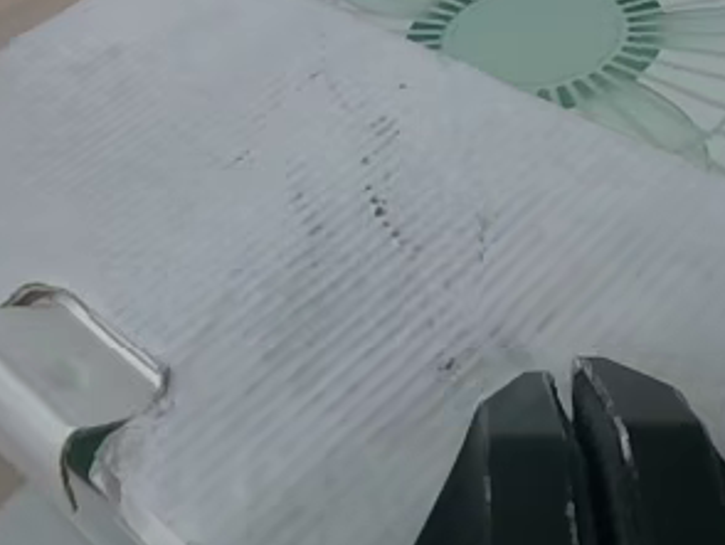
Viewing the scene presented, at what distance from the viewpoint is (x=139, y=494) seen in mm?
108

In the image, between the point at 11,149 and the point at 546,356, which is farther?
the point at 11,149

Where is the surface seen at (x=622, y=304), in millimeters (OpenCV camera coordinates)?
(30, 4, 111)

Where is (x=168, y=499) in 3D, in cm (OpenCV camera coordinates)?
(-2.1, 2.5, 10.6)

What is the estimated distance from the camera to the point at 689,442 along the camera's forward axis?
0.07m

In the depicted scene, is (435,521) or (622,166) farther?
(622,166)

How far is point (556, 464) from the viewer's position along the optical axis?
74 mm

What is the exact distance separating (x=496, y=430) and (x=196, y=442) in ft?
0.14

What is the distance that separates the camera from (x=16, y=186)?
0.15 meters

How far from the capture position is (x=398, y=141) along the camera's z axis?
14.0cm

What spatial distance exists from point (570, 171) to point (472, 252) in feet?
0.06

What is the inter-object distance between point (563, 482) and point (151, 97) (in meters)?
0.11

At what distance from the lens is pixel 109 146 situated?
0.15m

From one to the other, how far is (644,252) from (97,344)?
69mm

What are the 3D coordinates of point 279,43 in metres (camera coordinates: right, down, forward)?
(-0.014, -0.038, 0.165)

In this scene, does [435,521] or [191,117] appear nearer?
[435,521]

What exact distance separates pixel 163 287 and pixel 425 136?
0.137 feet

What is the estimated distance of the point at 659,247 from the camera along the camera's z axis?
11.6cm

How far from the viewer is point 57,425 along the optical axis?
114 millimetres

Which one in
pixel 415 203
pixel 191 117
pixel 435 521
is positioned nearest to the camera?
pixel 435 521

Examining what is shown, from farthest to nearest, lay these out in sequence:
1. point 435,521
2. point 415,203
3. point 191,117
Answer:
point 191,117, point 415,203, point 435,521

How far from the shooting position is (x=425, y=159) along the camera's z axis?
136 mm

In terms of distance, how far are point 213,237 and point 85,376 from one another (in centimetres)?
2.6
